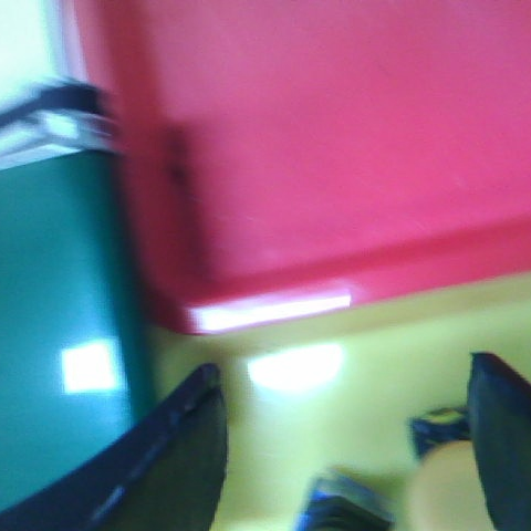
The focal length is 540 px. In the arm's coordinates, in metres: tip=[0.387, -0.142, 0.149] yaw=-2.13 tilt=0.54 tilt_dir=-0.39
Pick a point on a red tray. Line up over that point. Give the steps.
Red tray: at (333, 155)
Spot straight below the gripper: (382, 373)
Error right in the image ≈ -0.019 m
Error up in the image ≈ 0.102 m
Image right, in the arm's axes = (cos(yaw), sin(yaw)) = (cos(-2.13), sin(-2.13)) = (-0.531, -0.848)
Image up, in the arm's axes = (-sin(yaw), cos(yaw)) = (0.848, -0.531)
Move = error right × image right + error up × image up = -0.019 × (-0.531, -0.848) + 0.102 × (0.848, -0.531) = (0.097, -0.038) m
Goal = tip + move = (0.387, -0.142) + (0.097, -0.038) = (0.484, -0.180) m
Distance to move = √(0.097² + (-0.038)²) = 0.104 m
Lined up already (within 0.02 m)? 0.104 ≥ 0.02, so no
